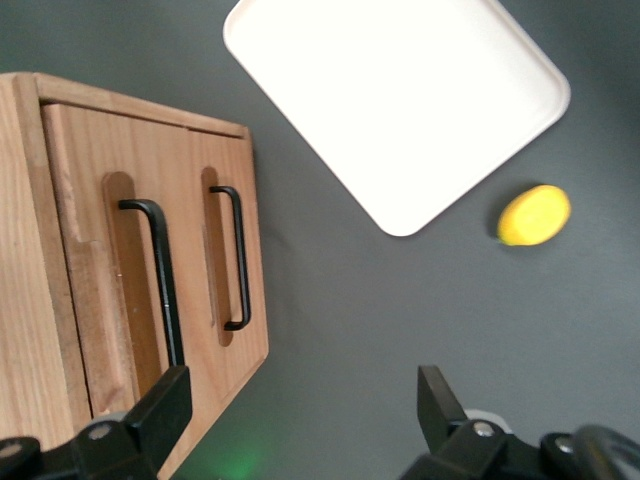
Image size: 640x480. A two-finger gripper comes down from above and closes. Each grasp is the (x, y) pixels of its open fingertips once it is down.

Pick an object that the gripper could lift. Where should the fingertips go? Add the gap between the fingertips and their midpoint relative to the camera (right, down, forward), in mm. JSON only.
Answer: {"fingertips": [[499, 194], [563, 234]], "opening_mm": 90, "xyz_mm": [251, -32, 467]}

